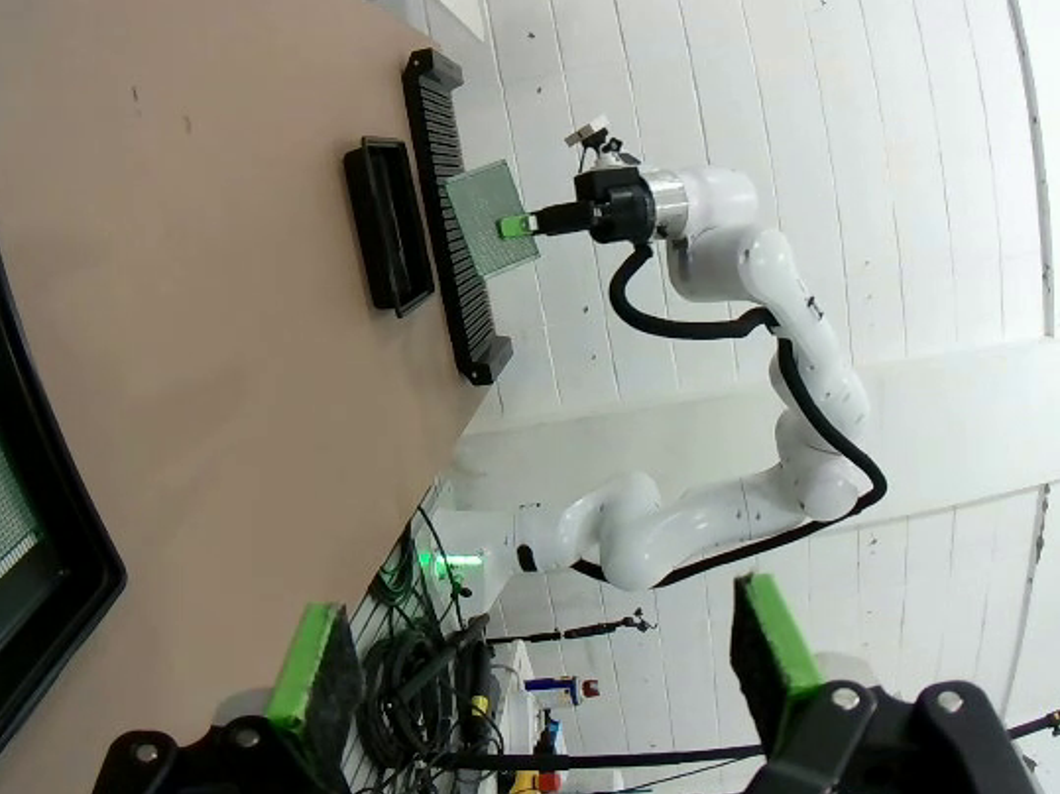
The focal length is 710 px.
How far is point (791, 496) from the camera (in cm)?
103.1
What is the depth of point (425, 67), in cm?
88.7
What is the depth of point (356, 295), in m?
0.674
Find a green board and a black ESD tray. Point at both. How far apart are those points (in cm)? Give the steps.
Green board: at (480, 195), depth ≈ 74.1 cm
Black ESD tray: at (4, 653), depth ≈ 21.5 cm
Difference across the image ≈ 34.6 cm
Depth difference = 74.1 - 21.5 = 52.6 cm
Total distance = √(difference across the image² + depth difference²) = √(34.6² + 52.6²) = 63.0 cm
